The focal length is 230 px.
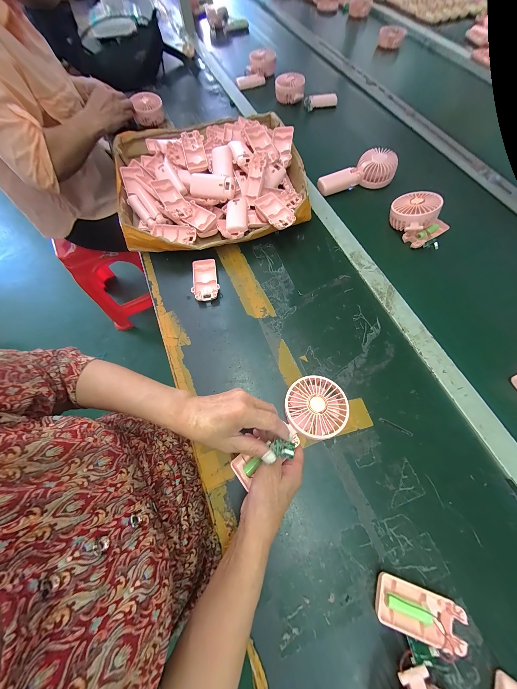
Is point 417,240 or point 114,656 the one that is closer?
point 114,656

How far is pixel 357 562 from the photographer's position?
28.8 centimetres

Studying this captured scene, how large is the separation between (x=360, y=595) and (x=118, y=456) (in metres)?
0.331

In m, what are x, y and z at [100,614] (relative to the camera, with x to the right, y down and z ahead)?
(-0.117, 0.201, 0.169)

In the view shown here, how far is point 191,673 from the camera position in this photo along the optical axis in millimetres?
208

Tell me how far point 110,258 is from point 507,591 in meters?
1.308

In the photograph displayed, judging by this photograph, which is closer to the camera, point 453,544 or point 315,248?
point 453,544

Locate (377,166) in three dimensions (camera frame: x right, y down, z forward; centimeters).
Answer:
(27.3, -40.8, 52.1)

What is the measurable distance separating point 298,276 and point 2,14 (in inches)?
31.86

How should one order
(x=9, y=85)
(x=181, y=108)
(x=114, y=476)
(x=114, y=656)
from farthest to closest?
(x=181, y=108) → (x=9, y=85) → (x=114, y=476) → (x=114, y=656)

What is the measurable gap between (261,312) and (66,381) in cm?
30.5

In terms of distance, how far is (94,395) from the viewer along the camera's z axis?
0.939 ft

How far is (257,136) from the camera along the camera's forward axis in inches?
19.71

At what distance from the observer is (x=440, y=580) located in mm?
281

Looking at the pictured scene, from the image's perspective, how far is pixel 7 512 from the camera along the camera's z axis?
0.156m

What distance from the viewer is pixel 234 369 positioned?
0.389 m

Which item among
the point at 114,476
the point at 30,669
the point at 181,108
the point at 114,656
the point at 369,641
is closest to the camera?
the point at 30,669

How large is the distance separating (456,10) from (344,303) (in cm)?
157.8

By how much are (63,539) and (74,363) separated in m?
0.193

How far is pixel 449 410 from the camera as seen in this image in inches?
13.87

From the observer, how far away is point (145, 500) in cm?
25.0

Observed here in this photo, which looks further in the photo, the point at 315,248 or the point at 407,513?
the point at 315,248

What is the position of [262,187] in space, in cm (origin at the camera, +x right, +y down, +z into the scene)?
(0.9, -32.6, 47.4)
